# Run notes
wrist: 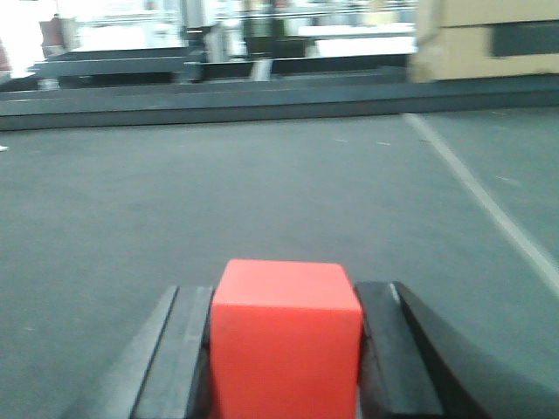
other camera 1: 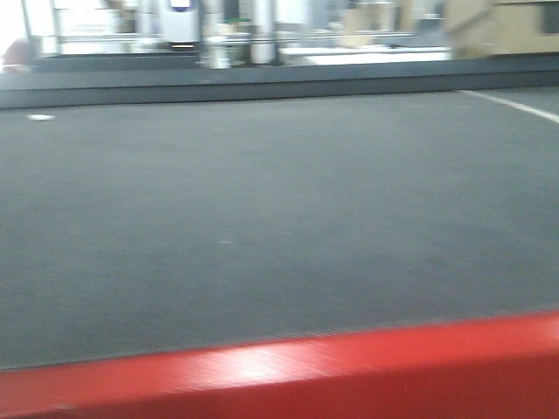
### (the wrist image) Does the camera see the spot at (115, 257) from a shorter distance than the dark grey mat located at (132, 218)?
yes

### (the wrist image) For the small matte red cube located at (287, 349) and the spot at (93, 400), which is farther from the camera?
the small matte red cube located at (287, 349)

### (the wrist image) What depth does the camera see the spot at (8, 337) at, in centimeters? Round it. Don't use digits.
forty-eight centimetres

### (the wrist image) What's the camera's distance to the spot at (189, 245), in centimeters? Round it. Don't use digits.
sixty-two centimetres

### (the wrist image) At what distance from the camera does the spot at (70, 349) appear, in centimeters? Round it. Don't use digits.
forty-six centimetres

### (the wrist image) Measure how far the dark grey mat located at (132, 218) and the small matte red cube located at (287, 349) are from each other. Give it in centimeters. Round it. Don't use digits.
sixty-six centimetres

